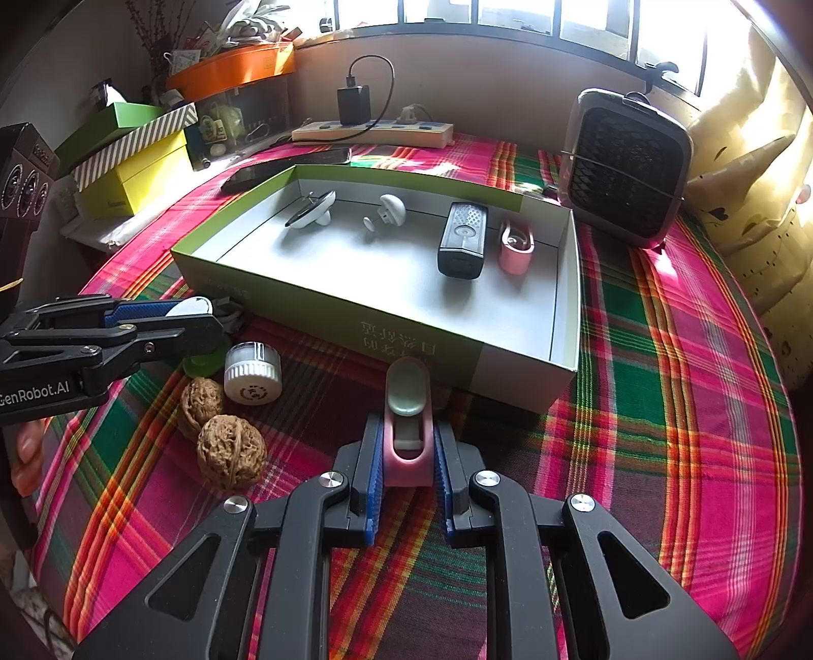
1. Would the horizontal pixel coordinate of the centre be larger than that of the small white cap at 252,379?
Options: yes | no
yes
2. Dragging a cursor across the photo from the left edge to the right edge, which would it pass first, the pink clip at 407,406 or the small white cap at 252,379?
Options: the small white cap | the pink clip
the small white cap
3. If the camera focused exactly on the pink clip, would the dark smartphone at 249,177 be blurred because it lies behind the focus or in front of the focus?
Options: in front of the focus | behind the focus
behind the focus
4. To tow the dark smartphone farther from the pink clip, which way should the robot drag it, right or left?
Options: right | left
left
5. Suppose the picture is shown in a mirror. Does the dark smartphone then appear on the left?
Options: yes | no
no
